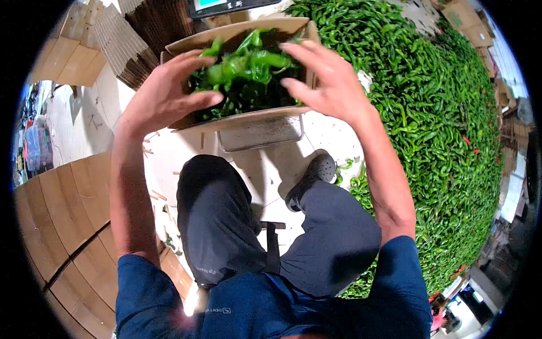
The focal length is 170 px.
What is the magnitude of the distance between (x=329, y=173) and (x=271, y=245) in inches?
14.50

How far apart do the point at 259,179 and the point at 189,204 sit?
426 mm

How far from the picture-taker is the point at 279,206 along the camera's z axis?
0.737 m

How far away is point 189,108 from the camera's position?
18.8 centimetres

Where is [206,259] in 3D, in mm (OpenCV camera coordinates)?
(-138, 174, 292)

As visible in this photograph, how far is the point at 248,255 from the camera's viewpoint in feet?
1.158

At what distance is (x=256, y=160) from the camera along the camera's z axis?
0.673 metres

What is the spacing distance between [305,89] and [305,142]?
0.459m

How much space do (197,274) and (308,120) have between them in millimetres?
635

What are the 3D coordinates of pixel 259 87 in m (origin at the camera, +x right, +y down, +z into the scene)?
(-0.040, -0.202, 0.382)

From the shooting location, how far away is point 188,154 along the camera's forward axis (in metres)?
0.650

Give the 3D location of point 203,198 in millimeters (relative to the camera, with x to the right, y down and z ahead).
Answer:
(-123, 46, 274)

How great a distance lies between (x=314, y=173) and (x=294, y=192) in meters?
0.108

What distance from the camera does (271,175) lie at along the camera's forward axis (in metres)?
0.701

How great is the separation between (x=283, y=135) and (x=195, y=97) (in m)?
0.408

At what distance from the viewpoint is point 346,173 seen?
2.351 feet

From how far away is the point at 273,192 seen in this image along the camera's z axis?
71.3cm

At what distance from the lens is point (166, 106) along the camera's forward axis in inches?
6.29
